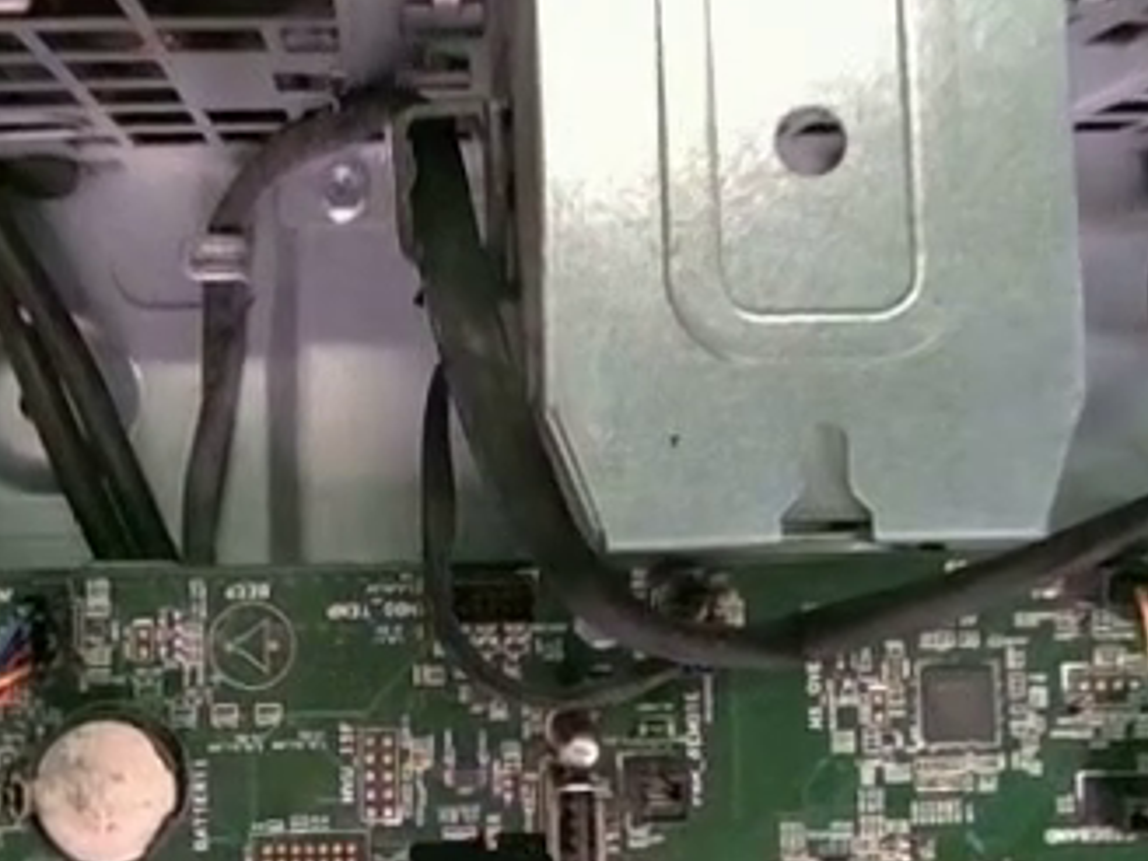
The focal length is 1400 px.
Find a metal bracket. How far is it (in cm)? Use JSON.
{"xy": [806, 306], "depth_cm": 12.2}
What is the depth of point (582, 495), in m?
0.122
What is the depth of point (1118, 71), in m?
0.171
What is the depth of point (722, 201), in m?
0.123
